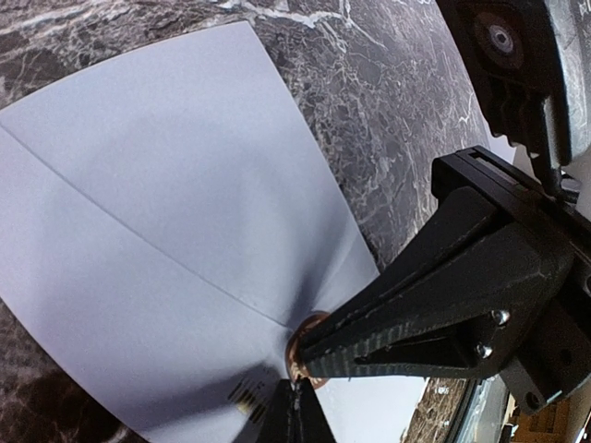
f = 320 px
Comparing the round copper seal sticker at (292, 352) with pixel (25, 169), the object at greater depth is the round copper seal sticker at (292, 352).
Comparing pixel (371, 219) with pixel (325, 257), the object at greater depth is pixel (371, 219).
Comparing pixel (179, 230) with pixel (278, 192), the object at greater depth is pixel (278, 192).
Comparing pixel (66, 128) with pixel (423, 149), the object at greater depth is pixel (423, 149).
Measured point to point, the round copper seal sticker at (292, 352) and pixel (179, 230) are 5.5 cm apart.
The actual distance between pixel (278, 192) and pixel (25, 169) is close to 7.7 cm.
